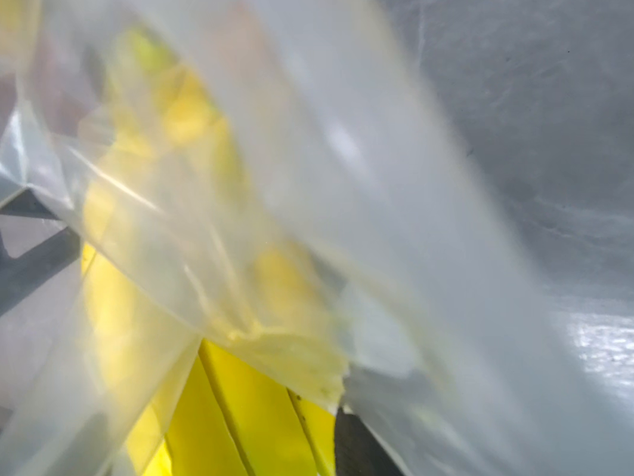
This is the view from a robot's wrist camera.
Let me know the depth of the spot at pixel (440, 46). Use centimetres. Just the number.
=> 16.1
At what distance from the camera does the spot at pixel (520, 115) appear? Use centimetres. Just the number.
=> 15.8
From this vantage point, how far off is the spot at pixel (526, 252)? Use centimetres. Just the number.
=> 16.9
